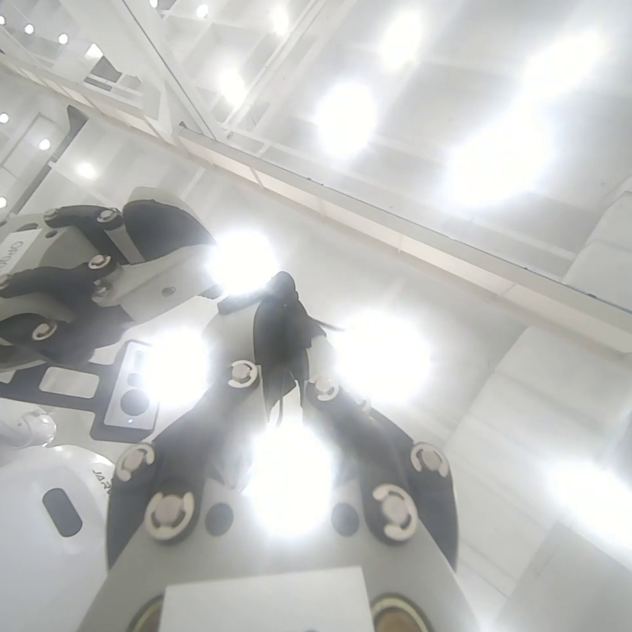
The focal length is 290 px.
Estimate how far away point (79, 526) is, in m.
0.369
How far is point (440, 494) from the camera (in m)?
0.073
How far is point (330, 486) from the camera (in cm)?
7.5
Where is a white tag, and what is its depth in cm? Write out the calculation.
Position in the image: (317, 614)
Opposite edges: (162, 612), (370, 612)
Size in pixels = 370 − 162 = 208 px
Actual size ≈ 3.6 cm
Depth = focal length × actual size / size in pixels = 290 × 3.6 / 208 = 5.0 cm
